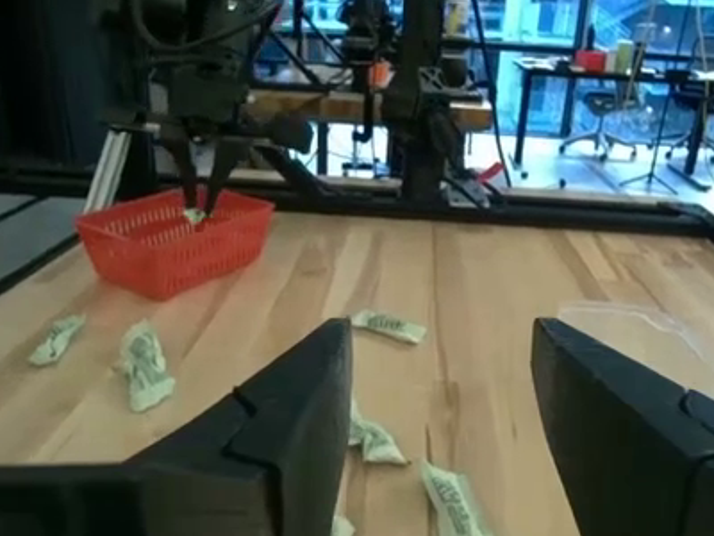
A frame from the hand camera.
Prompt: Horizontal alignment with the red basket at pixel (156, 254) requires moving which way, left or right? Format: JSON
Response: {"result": "left"}

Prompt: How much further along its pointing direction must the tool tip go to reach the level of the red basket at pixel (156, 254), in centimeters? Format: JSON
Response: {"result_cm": 34.2}

